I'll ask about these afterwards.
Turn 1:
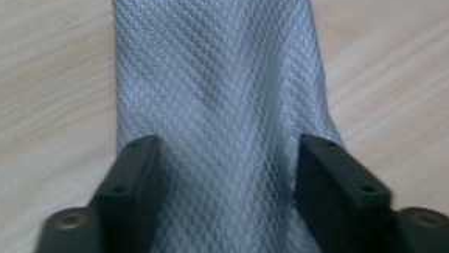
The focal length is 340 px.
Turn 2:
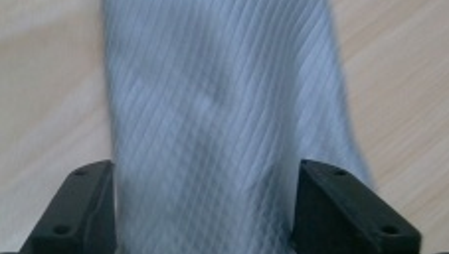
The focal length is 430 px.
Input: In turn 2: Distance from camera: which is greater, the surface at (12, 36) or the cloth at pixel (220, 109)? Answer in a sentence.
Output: The surface at (12, 36) is the more distant one.
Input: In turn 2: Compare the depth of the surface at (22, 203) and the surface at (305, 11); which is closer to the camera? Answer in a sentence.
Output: The closer one is the surface at (22, 203).
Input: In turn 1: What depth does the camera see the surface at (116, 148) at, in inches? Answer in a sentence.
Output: It's about 4.3 inches away.
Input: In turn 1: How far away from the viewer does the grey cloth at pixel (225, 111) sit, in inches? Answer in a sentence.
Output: It's about 3.9 inches away.
